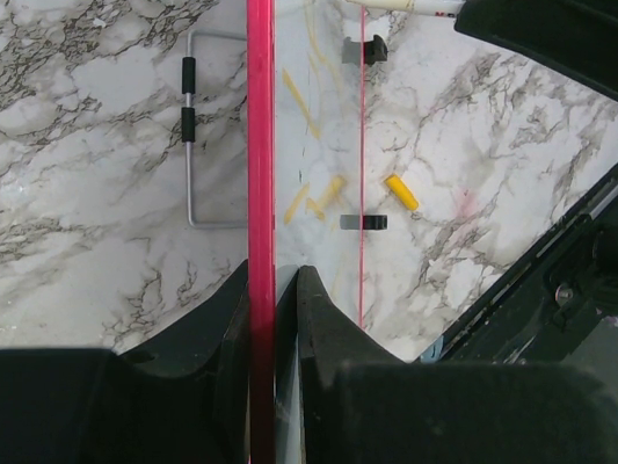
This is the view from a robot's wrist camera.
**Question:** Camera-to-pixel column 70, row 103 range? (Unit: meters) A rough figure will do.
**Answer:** 0.31 metres

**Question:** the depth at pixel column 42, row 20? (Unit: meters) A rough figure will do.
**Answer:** 0.30 metres

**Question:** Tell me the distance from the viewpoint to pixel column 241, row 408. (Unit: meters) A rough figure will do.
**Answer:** 0.10 metres

